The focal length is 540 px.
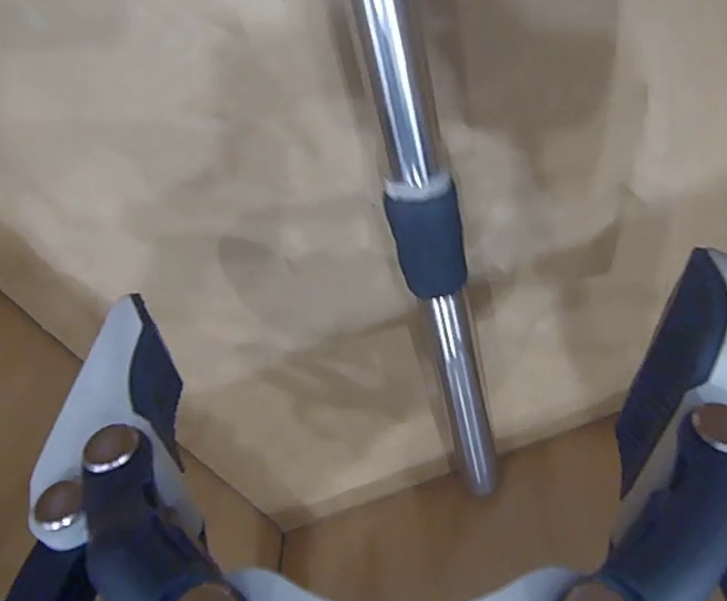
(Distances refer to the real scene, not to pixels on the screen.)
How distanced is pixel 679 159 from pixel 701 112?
1.5 cm

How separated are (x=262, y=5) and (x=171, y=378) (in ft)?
0.277

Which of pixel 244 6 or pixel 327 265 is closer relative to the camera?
pixel 244 6

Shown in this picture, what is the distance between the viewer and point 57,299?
0.564 feet

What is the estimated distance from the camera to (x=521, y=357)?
0.623 ft

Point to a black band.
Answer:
[427,243]

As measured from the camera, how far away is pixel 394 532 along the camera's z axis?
223 mm

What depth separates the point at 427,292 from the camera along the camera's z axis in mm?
149

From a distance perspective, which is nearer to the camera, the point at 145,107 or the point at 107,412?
the point at 107,412

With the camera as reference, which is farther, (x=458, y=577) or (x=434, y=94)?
(x=458, y=577)

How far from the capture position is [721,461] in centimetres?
6.8

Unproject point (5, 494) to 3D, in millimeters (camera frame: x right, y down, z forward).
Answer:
(-91, 50, 152)

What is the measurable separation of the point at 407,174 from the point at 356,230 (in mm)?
32

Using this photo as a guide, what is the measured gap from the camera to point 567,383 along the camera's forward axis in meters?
0.198

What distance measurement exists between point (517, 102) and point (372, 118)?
0.038 meters

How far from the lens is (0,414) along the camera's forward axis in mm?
158

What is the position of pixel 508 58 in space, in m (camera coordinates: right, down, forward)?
(0.035, -0.058, 0.126)

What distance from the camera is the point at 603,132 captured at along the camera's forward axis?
137 mm
